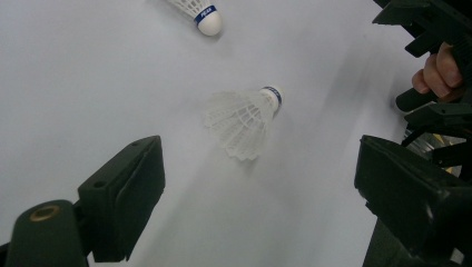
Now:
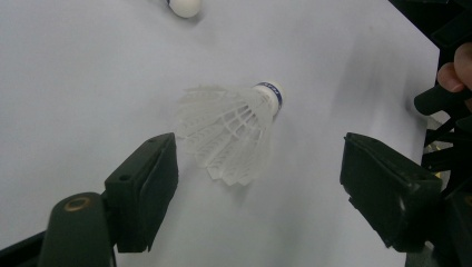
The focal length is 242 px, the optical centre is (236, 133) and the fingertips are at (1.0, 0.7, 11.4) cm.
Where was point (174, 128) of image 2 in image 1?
[202, 120]
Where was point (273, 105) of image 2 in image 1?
[274, 104]
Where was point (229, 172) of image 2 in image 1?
[241, 152]
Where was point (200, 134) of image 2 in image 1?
[221, 124]
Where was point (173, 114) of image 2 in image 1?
[201, 110]
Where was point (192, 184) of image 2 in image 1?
[214, 159]
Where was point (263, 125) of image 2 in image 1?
[265, 119]
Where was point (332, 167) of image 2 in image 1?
[322, 152]
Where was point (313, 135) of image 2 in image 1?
[307, 126]
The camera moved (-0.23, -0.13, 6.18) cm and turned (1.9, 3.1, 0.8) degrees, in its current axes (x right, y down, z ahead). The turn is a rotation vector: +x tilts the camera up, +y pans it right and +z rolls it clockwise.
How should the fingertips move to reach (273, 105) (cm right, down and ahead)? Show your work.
In image 1: (274, 104)
Lens distortion: small, but the shift is too small to rely on once the turn is undone
Depth ~ 17.1 cm
Right of the camera = (x - centre x) * depth / focal length = (273 - 236) * 17.1 / 242 = 2.6 cm
Down from the camera = (y - centre y) * depth / focal length = (105 - 133) * 17.1 / 242 = -2.0 cm
Offset = (right, down, depth) - fingertips = (2.6, -2.0, 17.1) - (1.0, 0.7, 11.4) = (1.6, -2.7, 5.7) cm
Would the fingertips close on that exact spot? no
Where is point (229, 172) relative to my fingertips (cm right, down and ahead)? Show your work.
In image 1: (241, 152)
Lens distortion: small
Without the rotation = (241, 152) rotated by (-1.9, -3.1, -0.8) degrees = (228, 160)
Disparity in y = 160 - 172 = -12 px
Pixels from centre = 160 - 133 = 27 px
Depth = (focal length * move down - pixels from centre * move ahead) / disparity = (242 * (-0.13) - 27 * 6.18) / (-12) = (-31.46 - 166.86) / (-12) = -198.32 / (-12) = 16.5 cm
Right of the camera = (x - centre x) * depth / focal length = (229 - 236) * 16.5 / 242 = -0.5 cm
Down from the camera = (y - centre y) * depth / focal length = (172 - 133) * 16.5 / 242 = 2.7 cm
Offset = (right, down, depth) - fingertips = (-0.5, 2.7, 16.5) - (1.0, 0.7, 11.4) = (-1.5, 2.0, 5.1) cm
Would the fingertips close on that exact spot? no
